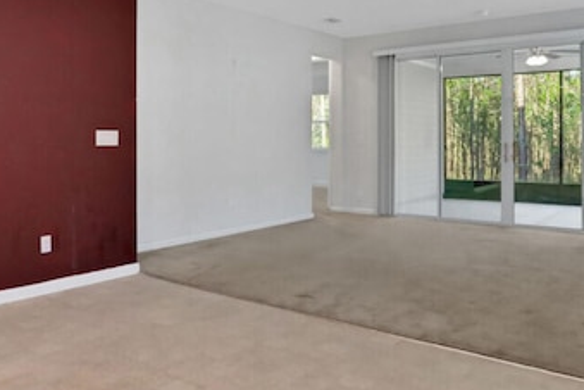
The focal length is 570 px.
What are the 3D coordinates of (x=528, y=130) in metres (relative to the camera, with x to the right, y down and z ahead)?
(2.99, -0.85, 7.58)

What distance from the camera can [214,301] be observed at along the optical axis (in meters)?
4.09

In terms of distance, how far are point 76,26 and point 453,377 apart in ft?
11.5

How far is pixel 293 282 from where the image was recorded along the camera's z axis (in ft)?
15.3

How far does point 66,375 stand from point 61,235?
172 centimetres

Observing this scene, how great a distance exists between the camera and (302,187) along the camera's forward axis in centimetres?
797

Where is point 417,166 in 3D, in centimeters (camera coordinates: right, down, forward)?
(177, -43, 838)

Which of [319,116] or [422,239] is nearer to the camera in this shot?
[422,239]

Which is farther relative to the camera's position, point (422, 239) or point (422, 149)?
point (422, 149)

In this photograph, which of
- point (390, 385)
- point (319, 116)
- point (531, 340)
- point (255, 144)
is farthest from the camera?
point (319, 116)

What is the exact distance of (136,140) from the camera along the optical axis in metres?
5.23

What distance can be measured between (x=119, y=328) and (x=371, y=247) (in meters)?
3.25

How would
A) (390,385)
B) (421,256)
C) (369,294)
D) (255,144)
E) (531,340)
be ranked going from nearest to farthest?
(390,385)
(531,340)
(369,294)
(421,256)
(255,144)

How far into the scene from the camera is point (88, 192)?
14.6 ft

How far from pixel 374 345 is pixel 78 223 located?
8.01 feet

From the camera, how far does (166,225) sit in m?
5.96

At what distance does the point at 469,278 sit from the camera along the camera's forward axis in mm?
4886

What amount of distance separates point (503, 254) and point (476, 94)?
281 centimetres

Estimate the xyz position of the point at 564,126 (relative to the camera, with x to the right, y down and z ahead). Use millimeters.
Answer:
(3320, -863, 7346)

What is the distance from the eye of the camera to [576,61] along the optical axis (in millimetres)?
7139

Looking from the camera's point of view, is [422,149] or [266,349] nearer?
[266,349]

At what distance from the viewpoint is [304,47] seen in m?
7.86

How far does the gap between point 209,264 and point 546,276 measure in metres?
2.82
